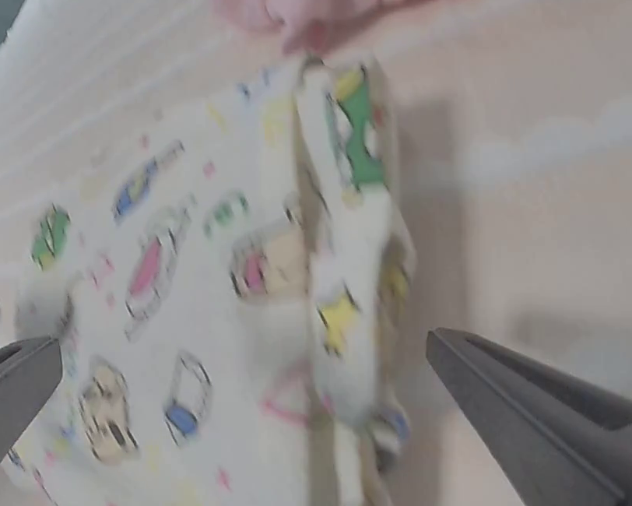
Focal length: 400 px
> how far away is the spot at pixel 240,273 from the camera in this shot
14.1 cm
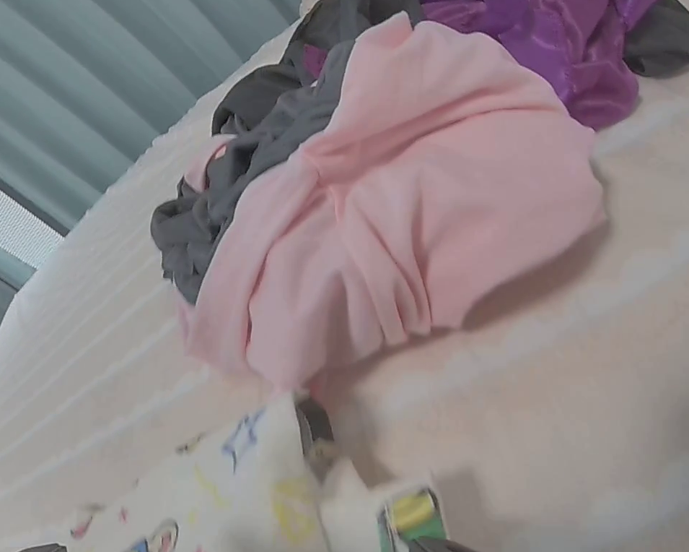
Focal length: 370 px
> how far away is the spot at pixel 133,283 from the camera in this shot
41.4 cm
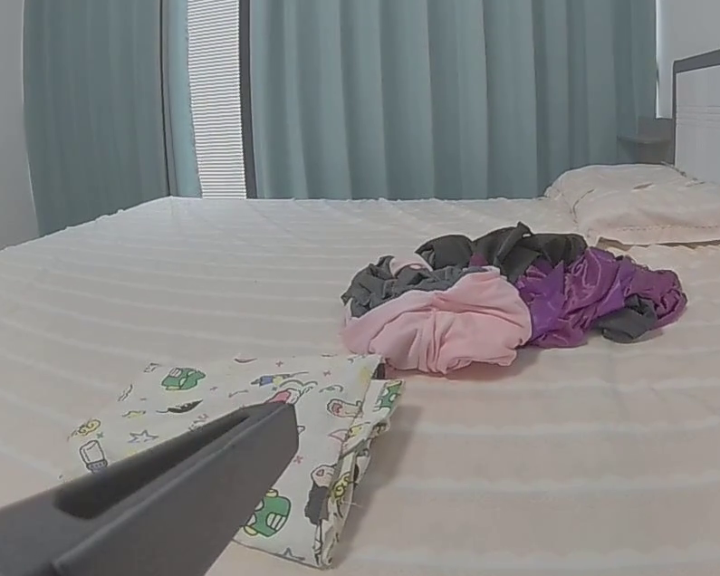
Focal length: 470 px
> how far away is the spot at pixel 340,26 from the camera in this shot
176.3 cm
